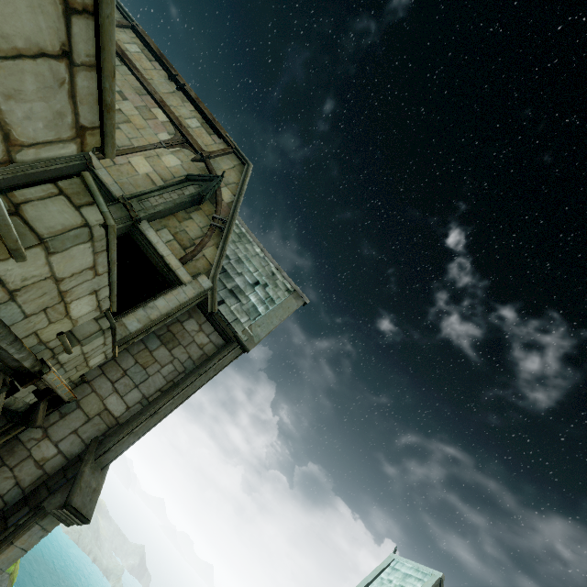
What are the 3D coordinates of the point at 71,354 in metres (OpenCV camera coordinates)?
(-4.17, 1.15, 5.53)

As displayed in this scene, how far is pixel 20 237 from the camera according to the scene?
2613 mm

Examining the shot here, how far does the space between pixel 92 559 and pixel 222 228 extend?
101 meters

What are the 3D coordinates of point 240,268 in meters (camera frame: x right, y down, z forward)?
(-2.30, -1.10, 12.77)

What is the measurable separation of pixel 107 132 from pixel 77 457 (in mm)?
8247

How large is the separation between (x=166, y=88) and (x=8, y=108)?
15019 millimetres

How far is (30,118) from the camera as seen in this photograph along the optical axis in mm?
1754

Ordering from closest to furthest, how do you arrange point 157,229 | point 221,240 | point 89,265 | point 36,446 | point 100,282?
1. point 89,265
2. point 100,282
3. point 36,446
4. point 157,229
5. point 221,240

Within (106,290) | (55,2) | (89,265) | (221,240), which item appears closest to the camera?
(55,2)

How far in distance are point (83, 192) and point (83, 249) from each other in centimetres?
59

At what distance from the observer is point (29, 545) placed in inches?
245

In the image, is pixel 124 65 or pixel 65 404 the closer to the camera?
pixel 65 404

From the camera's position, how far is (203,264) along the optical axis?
10672 millimetres

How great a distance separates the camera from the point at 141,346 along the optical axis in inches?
350

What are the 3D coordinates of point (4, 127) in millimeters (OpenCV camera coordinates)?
(-1686, -965, 1710)

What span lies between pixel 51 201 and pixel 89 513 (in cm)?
745

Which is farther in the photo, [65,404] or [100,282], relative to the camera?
[65,404]

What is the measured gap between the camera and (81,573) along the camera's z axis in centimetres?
6862

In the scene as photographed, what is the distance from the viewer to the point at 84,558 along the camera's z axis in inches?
2763

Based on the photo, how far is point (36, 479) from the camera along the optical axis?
265 inches

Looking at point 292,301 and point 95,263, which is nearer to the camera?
point 95,263

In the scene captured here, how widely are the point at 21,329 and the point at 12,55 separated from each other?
3.35 meters

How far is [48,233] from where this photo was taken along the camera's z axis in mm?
2723
